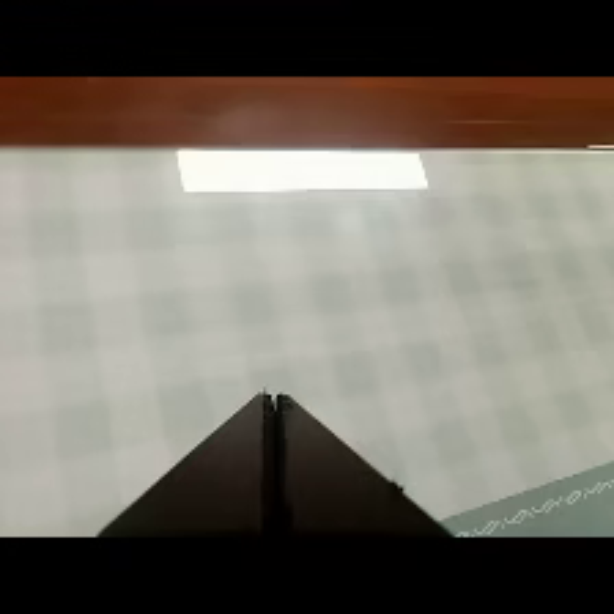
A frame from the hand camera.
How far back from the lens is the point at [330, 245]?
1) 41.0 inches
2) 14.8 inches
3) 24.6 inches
3
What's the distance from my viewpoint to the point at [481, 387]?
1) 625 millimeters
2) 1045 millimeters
1
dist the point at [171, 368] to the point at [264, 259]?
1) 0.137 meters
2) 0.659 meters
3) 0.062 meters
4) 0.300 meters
1
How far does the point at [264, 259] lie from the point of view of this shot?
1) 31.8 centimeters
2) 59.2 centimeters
2
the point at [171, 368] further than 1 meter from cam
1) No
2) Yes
1
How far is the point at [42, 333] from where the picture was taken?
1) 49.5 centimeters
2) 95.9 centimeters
1
